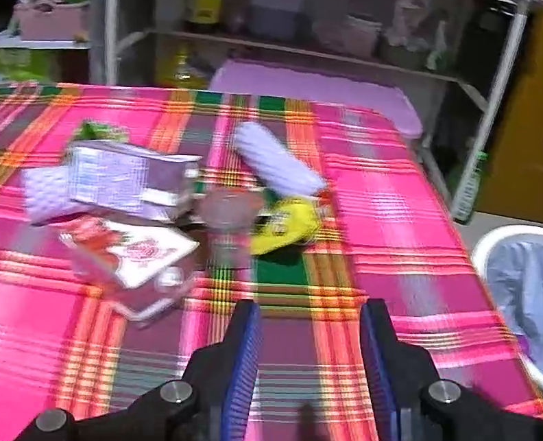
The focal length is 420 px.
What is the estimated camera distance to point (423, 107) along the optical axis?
4.649ft

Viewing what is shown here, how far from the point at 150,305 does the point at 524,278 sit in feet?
1.306

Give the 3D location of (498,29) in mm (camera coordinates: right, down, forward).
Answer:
(731, -625, 1127)

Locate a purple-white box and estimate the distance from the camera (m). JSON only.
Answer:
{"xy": [127, 182], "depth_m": 0.235}

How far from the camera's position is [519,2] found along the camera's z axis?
0.790 meters

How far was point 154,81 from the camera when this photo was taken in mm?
1354

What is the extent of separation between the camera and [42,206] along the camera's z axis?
26.9 cm

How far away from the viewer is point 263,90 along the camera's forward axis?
1036mm

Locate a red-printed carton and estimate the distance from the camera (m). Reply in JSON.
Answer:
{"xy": [134, 257], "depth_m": 0.223}

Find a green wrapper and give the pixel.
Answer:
[100,132]

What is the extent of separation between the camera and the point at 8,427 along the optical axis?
0.162 metres

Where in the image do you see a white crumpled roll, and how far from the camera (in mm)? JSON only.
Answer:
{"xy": [275, 161], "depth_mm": 341}

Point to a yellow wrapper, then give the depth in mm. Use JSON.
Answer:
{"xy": [285, 226], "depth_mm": 277}

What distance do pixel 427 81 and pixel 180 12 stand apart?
33.78 inches

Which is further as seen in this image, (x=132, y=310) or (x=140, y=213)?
(x=140, y=213)

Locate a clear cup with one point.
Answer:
(227, 223)

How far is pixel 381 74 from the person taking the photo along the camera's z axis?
126.1cm

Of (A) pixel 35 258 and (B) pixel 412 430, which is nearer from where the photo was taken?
(B) pixel 412 430

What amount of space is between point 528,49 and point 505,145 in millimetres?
307

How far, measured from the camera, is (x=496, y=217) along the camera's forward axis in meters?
1.275

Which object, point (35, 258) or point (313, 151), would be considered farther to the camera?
point (313, 151)

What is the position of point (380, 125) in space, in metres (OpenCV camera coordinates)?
(0.132, -0.116, 0.491)

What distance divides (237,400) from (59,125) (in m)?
0.412
